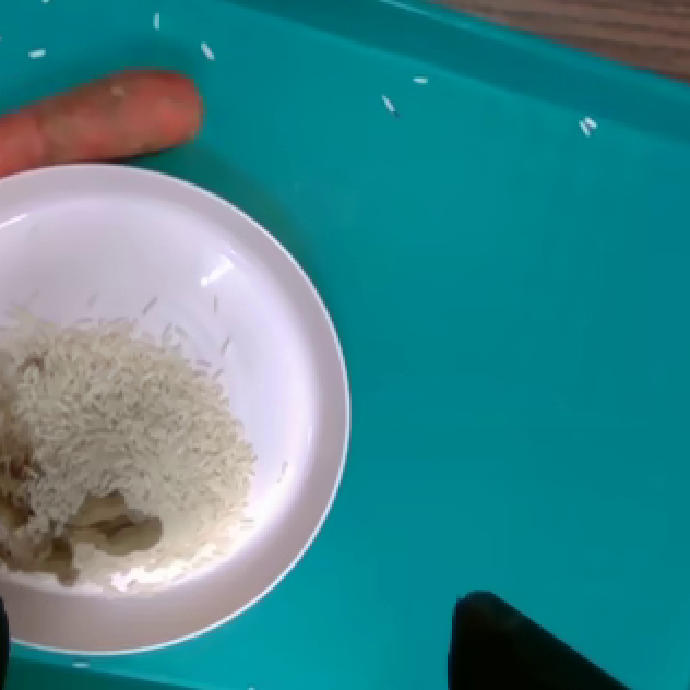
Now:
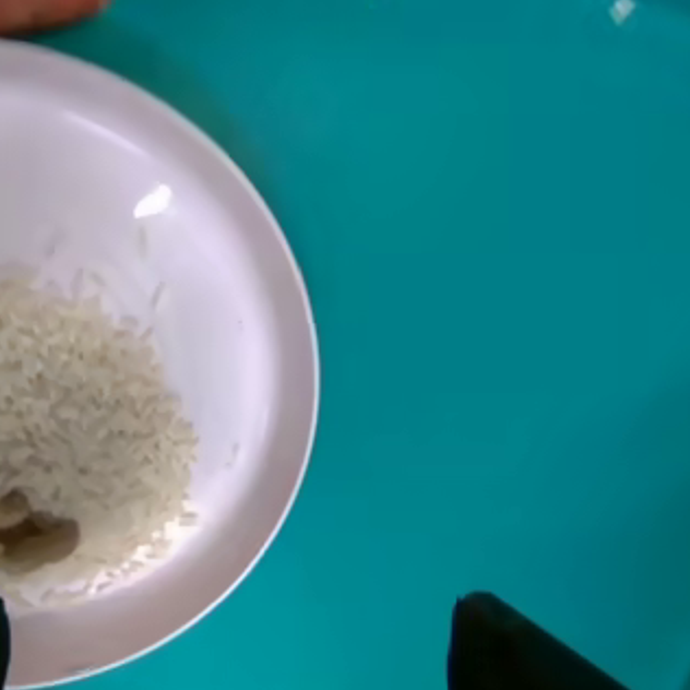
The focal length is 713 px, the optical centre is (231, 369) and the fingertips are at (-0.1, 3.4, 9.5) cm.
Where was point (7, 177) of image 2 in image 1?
[118, 258]
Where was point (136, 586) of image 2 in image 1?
[203, 577]
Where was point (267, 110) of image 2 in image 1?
[310, 205]
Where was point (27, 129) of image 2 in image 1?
[131, 224]
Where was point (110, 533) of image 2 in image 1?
[185, 531]
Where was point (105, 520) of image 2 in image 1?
[182, 520]
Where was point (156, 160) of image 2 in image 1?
[225, 244]
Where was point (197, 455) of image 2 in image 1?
[255, 470]
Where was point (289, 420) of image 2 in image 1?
[326, 444]
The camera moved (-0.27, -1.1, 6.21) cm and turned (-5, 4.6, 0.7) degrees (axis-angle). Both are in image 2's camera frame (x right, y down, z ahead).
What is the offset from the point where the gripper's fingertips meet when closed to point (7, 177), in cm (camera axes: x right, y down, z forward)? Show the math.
Match in image 1: (118, 258)
Lens distortion: small
Without the rotation = (118, 258) rotated by (5, -4.6, -0.7) degrees = (54, 193)
Parallax in x = 54 − 7 = 47 px
Pixels from centre = 54 − 231 = -177 px
Depth = (focal length × move right − pixels from centre × move ahead) / parallax = (713 × (-0.27) − (-177) × 6.21) / 47 = (-192.51 − (-1099.17)) / 47 = 906.66 / 47 = 19.3 cm
Right of the camera = (x − centre x) × depth / focal length = (7 − 231) × 19.3 / 713 = -6.1 cm
Down from the camera = (y − centre y) × depth / focal length = (177 − 369) × 19.3 / 713 = -5.2 cm
Offset = (right, down, depth) − fingertips = (-6.1, -5.2, 19.3) − (-0.1, 3.4, 9.5) = (-6.0, -8.6, 9.8) cm
Would closing now pinch that exact spot? no
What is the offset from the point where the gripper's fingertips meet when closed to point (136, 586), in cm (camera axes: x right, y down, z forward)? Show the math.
Match in image 1: (203, 577)
Lens distortion: small
Without the rotation = (203, 577) rotated by (5, -4.6, -0.7) degrees = (149, 513)
Parallax in y = 513 − 586 = -73 px
Pixels from centre = 513 − 369 = 144 px
Depth = (focal length × move down − pixels from centre × move ahead) / parallax = (713 × (-1.1) − 144 × 6.21) / (-73) = (-784.3 − 894.24) / (-73) = -1678.54 / (-73) = 23.0 cm
Right of the camera = (x − centre x) × depth / focal length = (136 − 231) × 23.0 / 713 = -3.1 cm
Down from the camera = (y − centre y) × depth / focal length = (586 − 369) × 23.0 / 713 = 7.0 cm
Offset = (right, down, depth) − fingertips = (-3.1, 7.0, 23.0) − (-0.1, 3.4, 9.5) = (-3.0, 3.6, 13.5) cm
Would closing now pinch that exact spot? no
